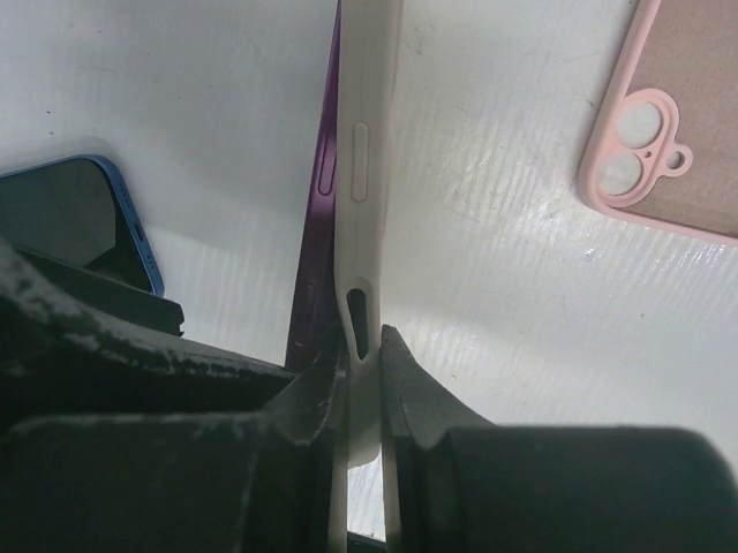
The camera's distance to pixel (x=302, y=89) is greater than its distance to the purple phone near (x=317, y=265) by 4.9 cm.
The camera's distance to pixel (x=142, y=111) is greater than its distance to the cream phone case near (x=367, y=173) by 7.5 cm.
The camera's distance to pixel (x=461, y=98) is greater than its distance to pixel (x=148, y=474) by 13.2 cm.
The range from the camera to pixel (x=424, y=100) is 16.5 cm.
From where the picture was taken, pixel (x=162, y=83) is about 17.2 cm away.
